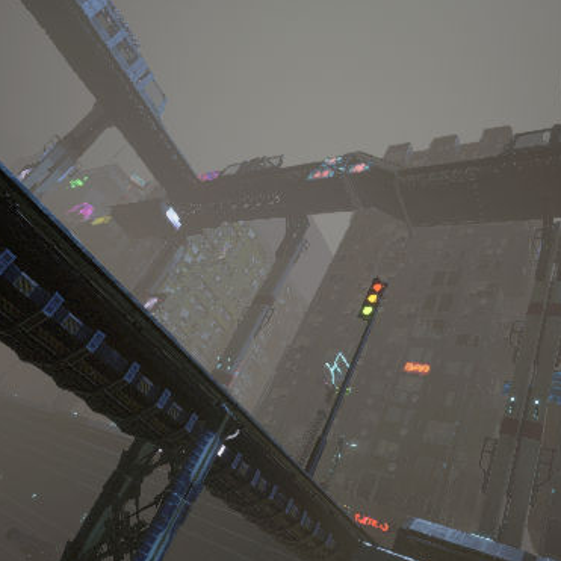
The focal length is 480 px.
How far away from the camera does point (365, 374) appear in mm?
42634

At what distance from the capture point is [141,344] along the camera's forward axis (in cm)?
1234

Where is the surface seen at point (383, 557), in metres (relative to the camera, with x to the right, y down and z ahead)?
(4.90, 13.21, 21.58)

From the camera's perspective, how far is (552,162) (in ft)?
109

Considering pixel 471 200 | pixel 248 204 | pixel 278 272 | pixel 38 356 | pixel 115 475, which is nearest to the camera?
pixel 38 356

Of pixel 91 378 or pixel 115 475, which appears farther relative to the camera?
pixel 115 475

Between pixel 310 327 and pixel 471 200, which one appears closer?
pixel 471 200

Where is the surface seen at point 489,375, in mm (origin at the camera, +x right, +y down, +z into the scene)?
(18438, 8577, 41789)

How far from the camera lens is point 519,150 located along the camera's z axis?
35.1 m

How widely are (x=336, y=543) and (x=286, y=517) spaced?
4392 millimetres

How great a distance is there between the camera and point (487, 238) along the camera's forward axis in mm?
48895

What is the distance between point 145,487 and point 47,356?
23539 millimetres

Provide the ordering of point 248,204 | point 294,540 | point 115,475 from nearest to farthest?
point 115,475 < point 294,540 < point 248,204

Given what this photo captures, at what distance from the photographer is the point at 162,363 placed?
12863mm

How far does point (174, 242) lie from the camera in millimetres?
60748

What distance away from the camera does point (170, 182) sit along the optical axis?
187 ft

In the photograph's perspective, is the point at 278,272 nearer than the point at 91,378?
No

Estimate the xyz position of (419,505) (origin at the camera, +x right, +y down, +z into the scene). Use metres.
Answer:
(10.10, 16.43, 33.30)

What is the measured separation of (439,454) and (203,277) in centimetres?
5311

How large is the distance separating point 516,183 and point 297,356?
2402 cm

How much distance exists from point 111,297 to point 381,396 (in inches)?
1316

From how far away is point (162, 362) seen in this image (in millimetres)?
12860

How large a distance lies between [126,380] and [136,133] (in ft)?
151
